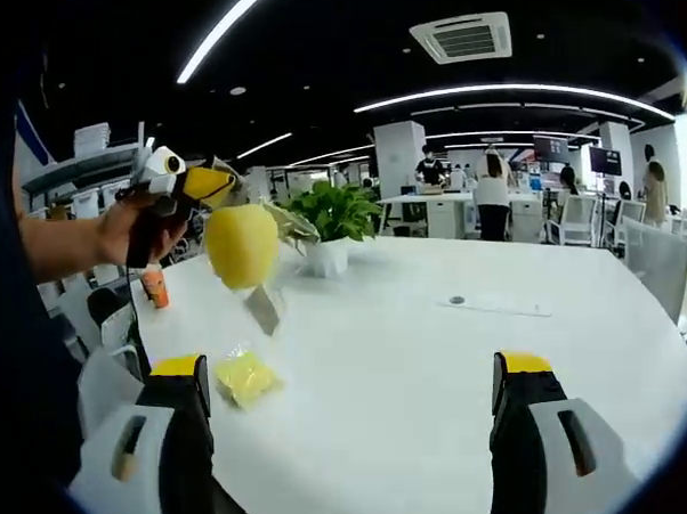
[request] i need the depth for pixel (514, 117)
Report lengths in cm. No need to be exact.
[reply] 399 cm
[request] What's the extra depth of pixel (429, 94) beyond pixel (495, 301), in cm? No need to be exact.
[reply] 268 cm
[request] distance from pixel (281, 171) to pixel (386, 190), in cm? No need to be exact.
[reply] 270 cm
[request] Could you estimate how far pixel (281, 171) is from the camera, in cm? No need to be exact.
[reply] 572 cm
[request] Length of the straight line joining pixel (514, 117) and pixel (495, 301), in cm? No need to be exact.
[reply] 619 cm
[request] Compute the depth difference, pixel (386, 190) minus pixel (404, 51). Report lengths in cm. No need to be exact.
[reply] 349 cm
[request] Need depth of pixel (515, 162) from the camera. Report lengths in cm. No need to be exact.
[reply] 505 cm
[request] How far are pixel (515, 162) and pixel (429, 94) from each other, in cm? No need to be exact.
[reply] 382 cm
